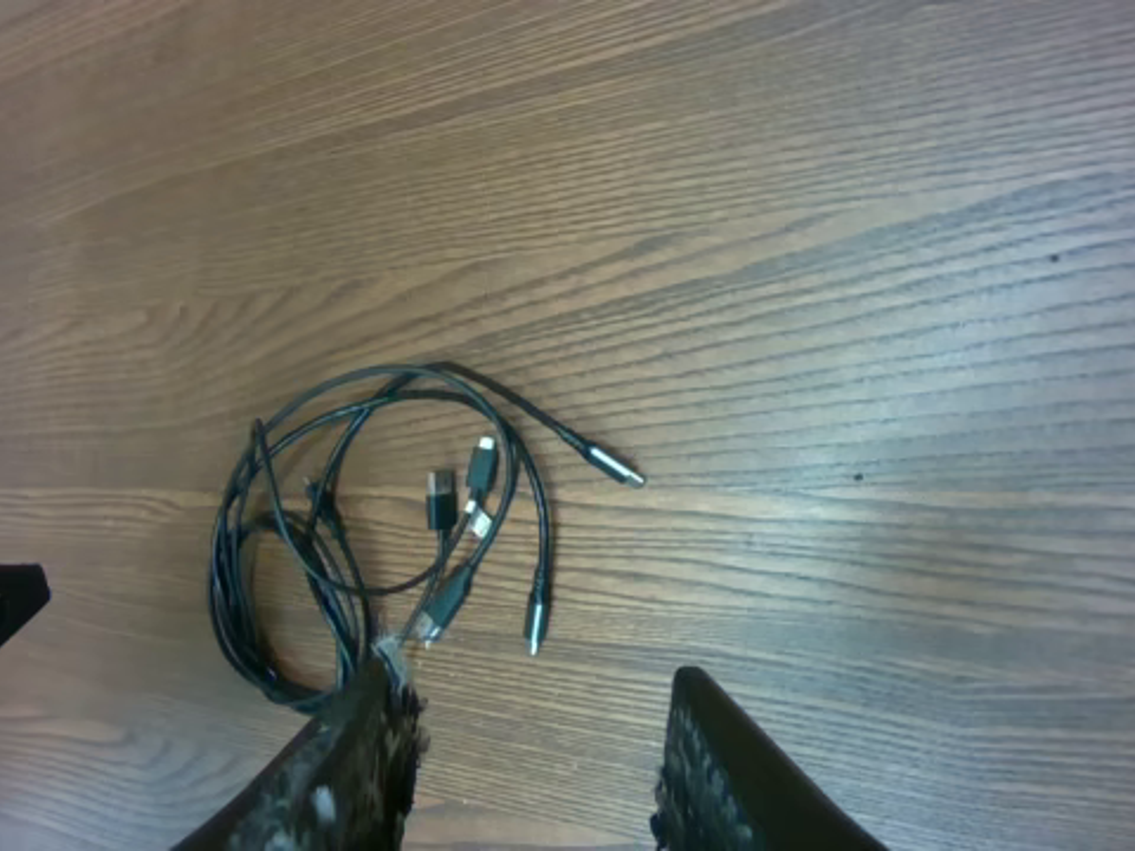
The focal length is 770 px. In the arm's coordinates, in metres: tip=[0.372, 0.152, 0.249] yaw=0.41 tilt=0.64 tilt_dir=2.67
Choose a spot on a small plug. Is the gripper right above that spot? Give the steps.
Small plug: pixel (440, 481)
Where the gripper would land: (807, 533)
Gap right in the image ≈ -0.187 m
Gap up in the image ≈ 0.019 m
Image right, in the arm's axes = (cos(yaw), sin(yaw)) = (cos(0.41), sin(0.41)) = (0.917, 0.399)
Image up, in the arm's axes = (-sin(yaw), cos(yaw)) = (-0.399, 0.917)
Move = gap right · image right + gap up · image up = -0.187 · (0.917, 0.399) + 0.019 · (-0.399, 0.917) = (-0.179, -0.057) m
Target = tip + move = (0.372, 0.152) + (-0.179, -0.057) = (0.193, 0.095) m
Length of the move = √((-0.179)² + (-0.057)²) = 0.188 m
Lined up (within 0.02 m)? 0.188 ≥ 0.02, so no
